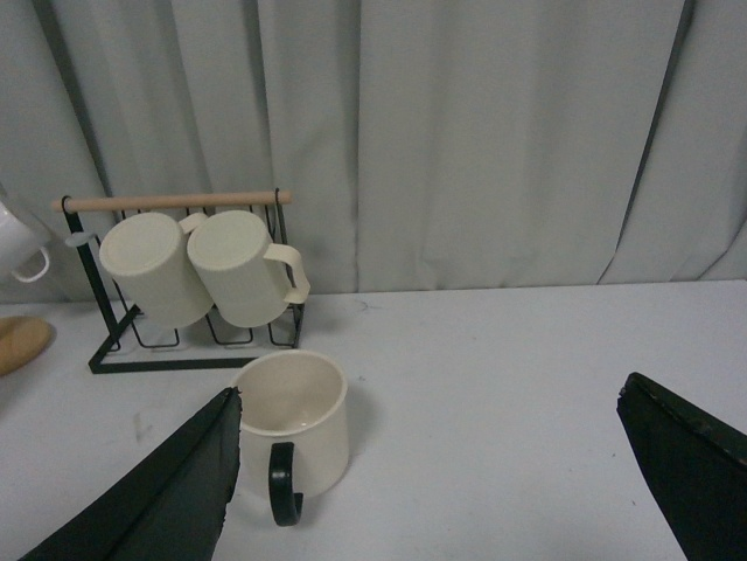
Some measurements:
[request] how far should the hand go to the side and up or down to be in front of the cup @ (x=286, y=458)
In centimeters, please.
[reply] Left by 6.5 cm and down by 17.8 cm.
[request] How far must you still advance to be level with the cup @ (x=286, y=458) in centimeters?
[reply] 12.9 cm.
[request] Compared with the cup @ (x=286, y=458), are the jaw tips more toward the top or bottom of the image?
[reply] Top.
